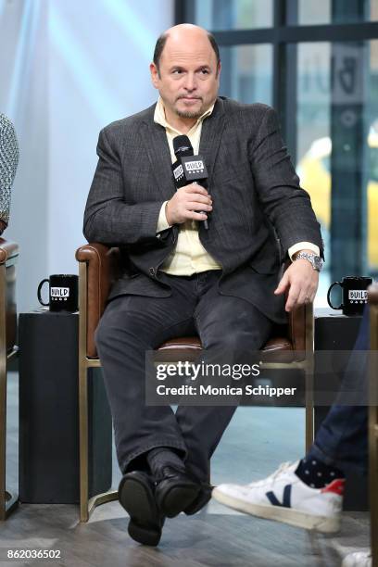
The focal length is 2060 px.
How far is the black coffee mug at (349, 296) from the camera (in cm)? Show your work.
Edge pixels: (326, 296), (366, 296)
Real size ≈ 12.4 cm
Apparent size = 366 - 326 = 40 px
Distance = focal length × real size / apparent size = 2060 × 12.4 / 40 = 638.6 cm
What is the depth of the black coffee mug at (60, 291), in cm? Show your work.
Edge pixels: (36, 293), (78, 293)
Real size ≈ 13.2 cm
Apparent size = 78 - 36 = 42 px
Distance = focal length × real size / apparent size = 2060 × 13.2 / 42 = 647.4 cm
